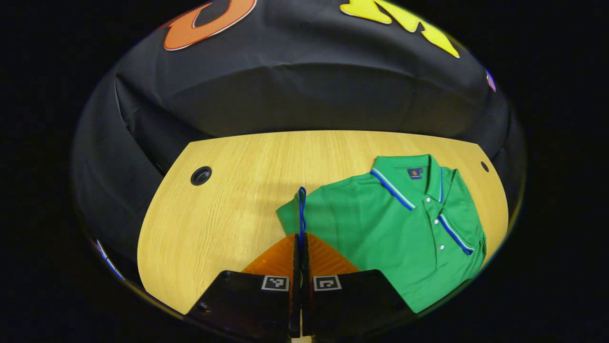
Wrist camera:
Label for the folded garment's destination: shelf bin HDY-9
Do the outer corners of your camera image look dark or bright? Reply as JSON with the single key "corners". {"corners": "dark"}
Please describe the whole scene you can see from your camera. A green polo shirt lies on a light wood-grain table, with my gripper's dark and orange parts at the bottom of the view. Behind the table is black fabric with large orange and yellow lettering partly visible on it. The view is a wide fisheye image with dark corners.
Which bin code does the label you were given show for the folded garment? The label gives the bin code HDY-9.
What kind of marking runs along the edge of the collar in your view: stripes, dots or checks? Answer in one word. Stripes
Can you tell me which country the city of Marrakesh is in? Marrakesh is in Morocco.
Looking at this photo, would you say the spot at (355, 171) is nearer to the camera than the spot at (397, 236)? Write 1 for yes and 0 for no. 0
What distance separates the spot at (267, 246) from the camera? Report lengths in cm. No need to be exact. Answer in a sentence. The image puts the spot at (267, 246) at a depth of 17 cm.
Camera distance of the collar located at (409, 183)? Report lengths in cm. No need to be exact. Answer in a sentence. The estimated depth of the collar located at (409, 183) from the camera is 22 cm.
